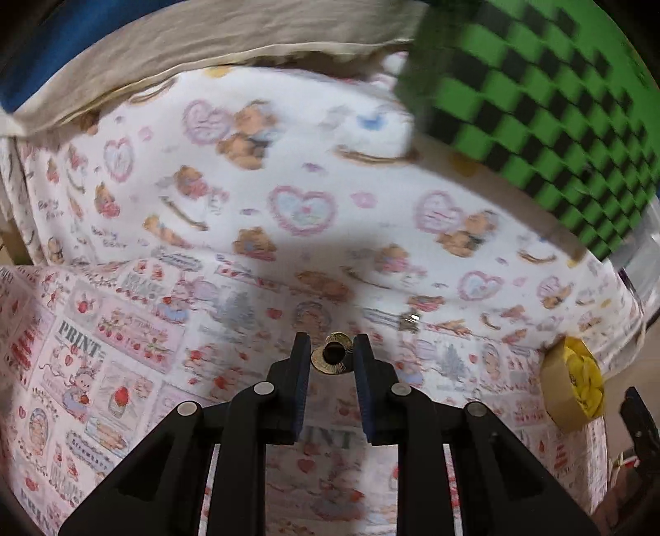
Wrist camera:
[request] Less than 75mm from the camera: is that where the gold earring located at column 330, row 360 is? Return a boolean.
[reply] False
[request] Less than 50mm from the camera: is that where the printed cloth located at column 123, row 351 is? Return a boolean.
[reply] False
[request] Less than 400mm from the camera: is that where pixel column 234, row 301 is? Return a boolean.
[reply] True
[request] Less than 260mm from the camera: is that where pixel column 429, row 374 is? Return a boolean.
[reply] True
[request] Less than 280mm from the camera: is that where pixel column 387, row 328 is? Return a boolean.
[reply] True
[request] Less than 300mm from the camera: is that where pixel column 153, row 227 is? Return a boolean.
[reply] True
